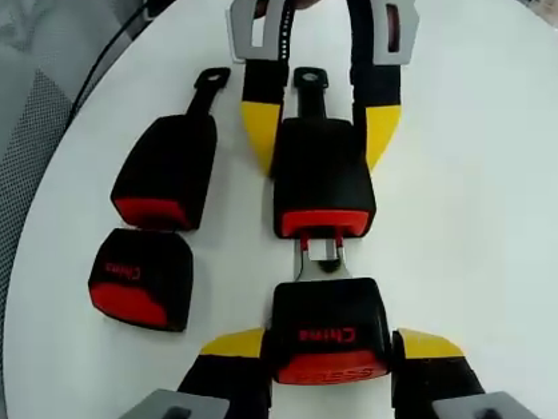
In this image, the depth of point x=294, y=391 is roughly 118 mm.
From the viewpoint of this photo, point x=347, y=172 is 141 mm away.
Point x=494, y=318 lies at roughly 129 mm from the camera.
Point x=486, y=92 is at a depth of 234 mm.
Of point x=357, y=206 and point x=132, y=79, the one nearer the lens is point x=357, y=206.
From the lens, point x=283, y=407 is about 113 mm away.
